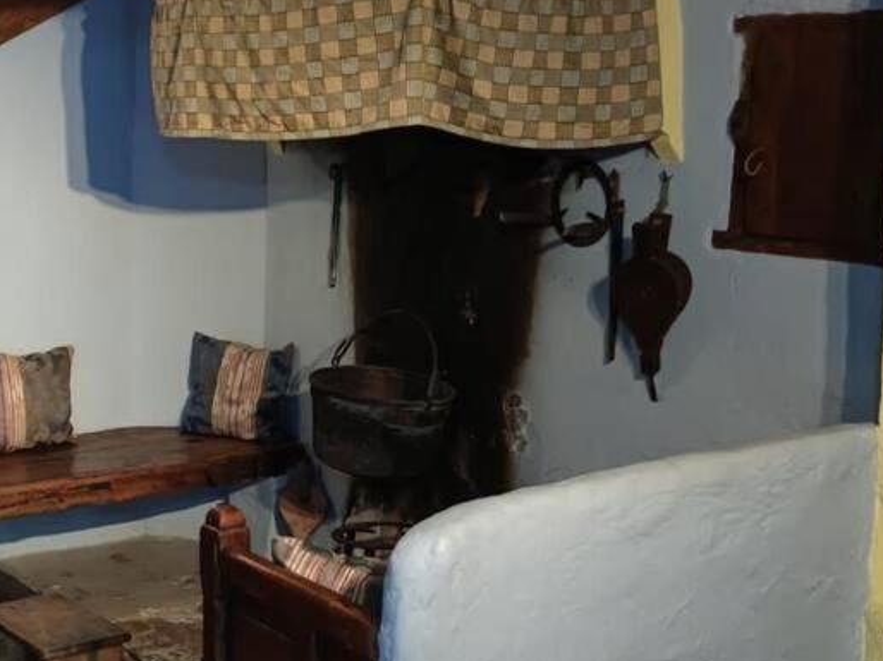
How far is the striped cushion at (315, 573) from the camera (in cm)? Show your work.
Opposite edges: (272, 543), (367, 588)
Physical size ≈ 21.5 cm
Size in pixels = √((367 − 272)² + (588 − 543)²) = 105 px
Focal length ≈ 1480 px
Distance = focal length × physical size ÷ size in pixels = 1480 × 21.5 ÷ 105 = 303.0 cm
